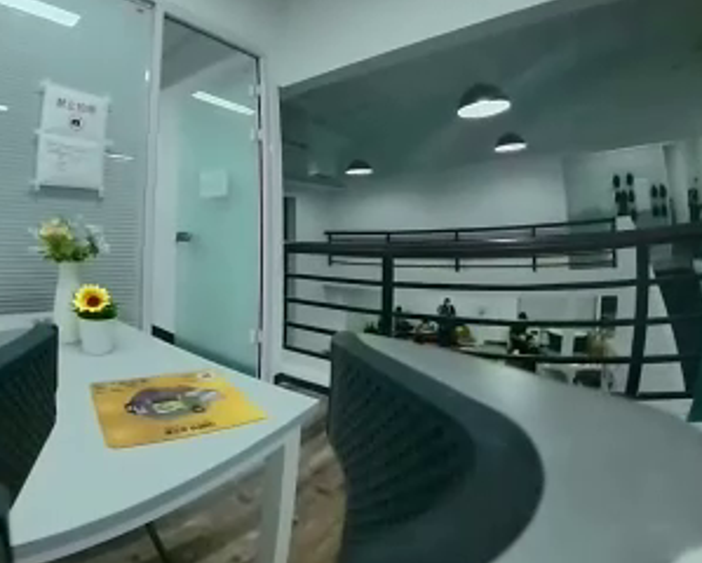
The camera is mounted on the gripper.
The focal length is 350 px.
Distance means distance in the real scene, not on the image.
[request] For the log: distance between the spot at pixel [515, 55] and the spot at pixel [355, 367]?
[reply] 467.4 cm
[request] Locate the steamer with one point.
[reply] not in frame
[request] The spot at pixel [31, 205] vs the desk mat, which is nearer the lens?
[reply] the desk mat
